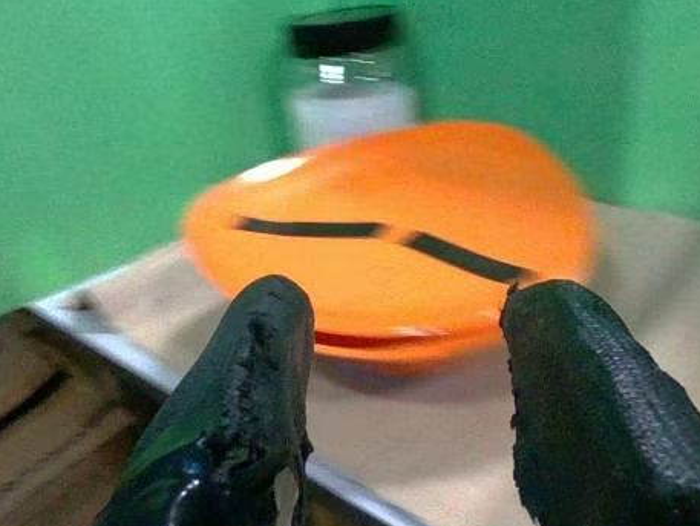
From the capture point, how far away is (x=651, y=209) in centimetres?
42.8

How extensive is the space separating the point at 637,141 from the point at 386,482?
0.30m

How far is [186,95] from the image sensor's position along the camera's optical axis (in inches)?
20.14

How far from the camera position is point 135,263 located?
1.683 feet

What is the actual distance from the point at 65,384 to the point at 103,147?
315 millimetres

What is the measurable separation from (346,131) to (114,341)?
0.775 feet

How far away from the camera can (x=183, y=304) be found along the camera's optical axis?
0.42 meters

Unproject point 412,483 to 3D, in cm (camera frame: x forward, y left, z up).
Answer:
(25.1, -2.6, -9.0)

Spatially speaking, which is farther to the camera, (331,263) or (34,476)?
(34,476)

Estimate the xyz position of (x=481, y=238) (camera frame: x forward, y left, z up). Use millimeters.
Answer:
(332, -71, 13)

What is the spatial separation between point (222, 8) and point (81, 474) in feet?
1.42

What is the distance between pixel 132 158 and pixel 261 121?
0.392 ft

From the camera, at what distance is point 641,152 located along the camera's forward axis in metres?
0.42

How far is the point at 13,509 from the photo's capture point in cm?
54.1

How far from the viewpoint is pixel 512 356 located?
9.7cm

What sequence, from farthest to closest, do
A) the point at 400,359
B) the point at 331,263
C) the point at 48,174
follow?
the point at 48,174 > the point at 331,263 > the point at 400,359

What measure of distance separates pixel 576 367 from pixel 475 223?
27.8 cm

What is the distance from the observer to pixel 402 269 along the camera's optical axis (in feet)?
1.03

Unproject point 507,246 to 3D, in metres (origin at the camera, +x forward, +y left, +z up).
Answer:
(0.320, -0.082, 0.009)

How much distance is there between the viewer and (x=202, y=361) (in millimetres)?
77

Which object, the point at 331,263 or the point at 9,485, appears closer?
the point at 331,263

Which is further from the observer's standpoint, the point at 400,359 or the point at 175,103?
the point at 175,103

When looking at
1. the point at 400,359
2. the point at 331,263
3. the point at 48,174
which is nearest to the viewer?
the point at 400,359
